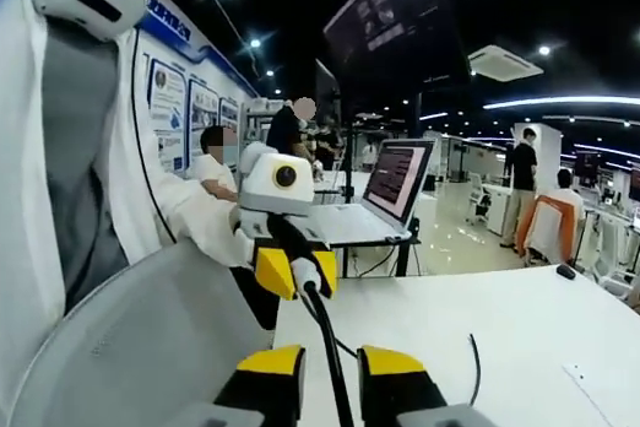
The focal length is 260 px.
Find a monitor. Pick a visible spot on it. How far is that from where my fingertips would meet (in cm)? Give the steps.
Where the fingertips would meet: at (342, 351), depth ≈ 12.5 cm
Monitor: at (399, 173), depth ≈ 69.8 cm
Ahead = object depth − fingertip depth = 69.8 − 12.5 = 57.3 cm
Right of the fingertips ≈ 17.6 cm
Down from the fingertips ≈ -23.0 cm
Total distance = √(ahead² + right² + down²) = √(57.3² + 17.6² + (-23.0)²) = 64.2 cm
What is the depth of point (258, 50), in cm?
316.5
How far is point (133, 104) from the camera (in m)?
0.223
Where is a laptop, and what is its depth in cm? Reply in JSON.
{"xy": [379, 219], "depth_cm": 74.8}
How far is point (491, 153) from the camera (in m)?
4.695
